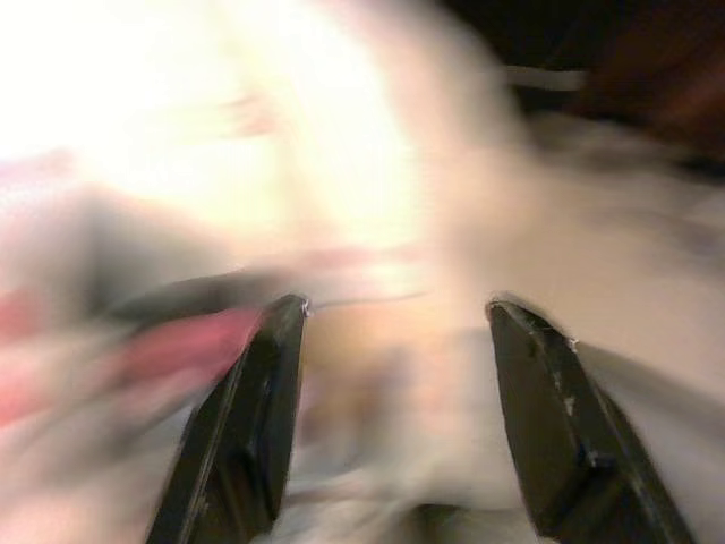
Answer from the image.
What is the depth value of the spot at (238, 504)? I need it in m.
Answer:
Estimated at 0.069 m.
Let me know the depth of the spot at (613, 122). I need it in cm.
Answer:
Looks like 88.1 cm.
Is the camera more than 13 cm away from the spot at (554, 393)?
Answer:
no
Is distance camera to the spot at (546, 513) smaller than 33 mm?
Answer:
no
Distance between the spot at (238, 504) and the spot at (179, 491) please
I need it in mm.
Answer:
Close to 10 mm.
